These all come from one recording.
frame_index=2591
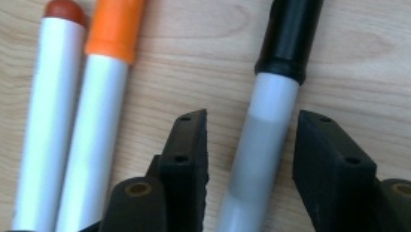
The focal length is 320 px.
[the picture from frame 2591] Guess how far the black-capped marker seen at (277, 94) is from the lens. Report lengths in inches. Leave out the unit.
4.1
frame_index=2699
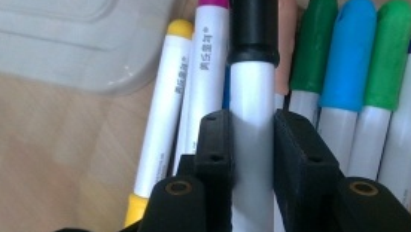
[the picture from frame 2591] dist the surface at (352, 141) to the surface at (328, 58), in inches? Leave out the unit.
1.9
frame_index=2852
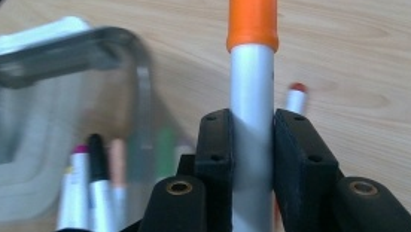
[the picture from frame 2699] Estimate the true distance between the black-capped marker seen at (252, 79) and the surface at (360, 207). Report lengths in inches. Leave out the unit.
1.9
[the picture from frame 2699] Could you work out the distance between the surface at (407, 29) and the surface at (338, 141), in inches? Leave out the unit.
2.2
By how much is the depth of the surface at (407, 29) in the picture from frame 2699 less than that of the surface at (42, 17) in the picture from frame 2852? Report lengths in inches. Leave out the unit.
12.4
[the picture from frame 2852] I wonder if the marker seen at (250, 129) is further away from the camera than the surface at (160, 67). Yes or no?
no
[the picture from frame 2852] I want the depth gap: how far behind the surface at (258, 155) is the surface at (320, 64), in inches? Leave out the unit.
7.6
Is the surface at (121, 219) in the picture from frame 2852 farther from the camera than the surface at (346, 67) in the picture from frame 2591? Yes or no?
yes
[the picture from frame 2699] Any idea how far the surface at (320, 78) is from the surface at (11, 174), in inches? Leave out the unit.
7.5
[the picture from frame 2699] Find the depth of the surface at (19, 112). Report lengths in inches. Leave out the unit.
8.0
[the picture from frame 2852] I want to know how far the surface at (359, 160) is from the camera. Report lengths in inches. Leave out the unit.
9.5
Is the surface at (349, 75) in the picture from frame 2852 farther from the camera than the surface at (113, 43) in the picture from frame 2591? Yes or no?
yes
